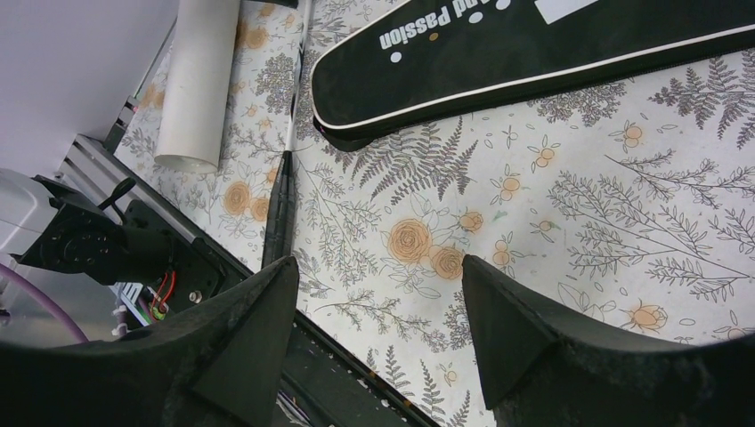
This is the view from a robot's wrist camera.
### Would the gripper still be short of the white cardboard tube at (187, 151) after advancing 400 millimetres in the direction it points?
no

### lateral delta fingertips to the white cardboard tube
Around 205 millimetres to the left.

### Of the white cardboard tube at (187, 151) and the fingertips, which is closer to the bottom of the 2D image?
The fingertips are nearer the bottom of the 2D image than the white cardboard tube at (187, 151).

